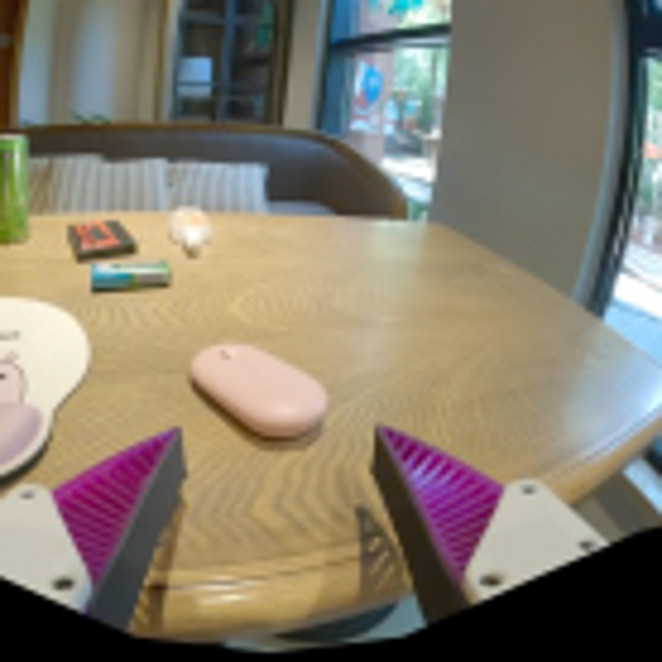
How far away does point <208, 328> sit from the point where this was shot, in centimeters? Approx. 35.5 centimeters.
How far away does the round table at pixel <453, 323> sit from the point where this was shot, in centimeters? Approx. 43.4 centimeters.
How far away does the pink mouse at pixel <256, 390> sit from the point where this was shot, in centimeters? Approx. 26.3 centimeters.
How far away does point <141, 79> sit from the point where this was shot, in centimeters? Approx. 236.3 centimeters.
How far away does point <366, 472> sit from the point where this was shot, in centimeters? Approx. 24.1 centimeters.
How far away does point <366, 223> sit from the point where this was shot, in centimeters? Approx. 74.9 centimeters.
